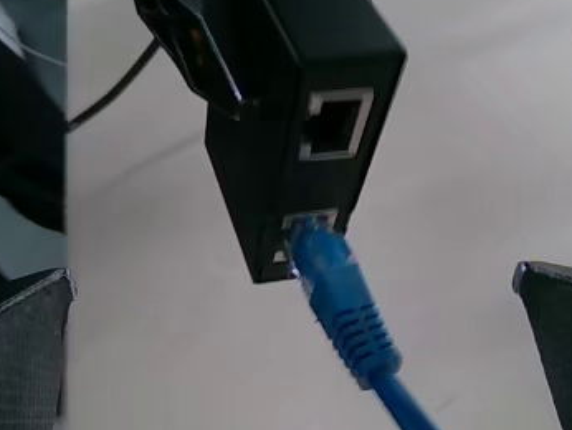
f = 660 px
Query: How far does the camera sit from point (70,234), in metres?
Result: 0.307m
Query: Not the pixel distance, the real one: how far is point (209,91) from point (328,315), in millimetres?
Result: 42mm
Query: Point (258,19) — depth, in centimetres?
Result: 10.3cm
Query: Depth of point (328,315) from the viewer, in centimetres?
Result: 10.9cm
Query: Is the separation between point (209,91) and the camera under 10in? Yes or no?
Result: yes
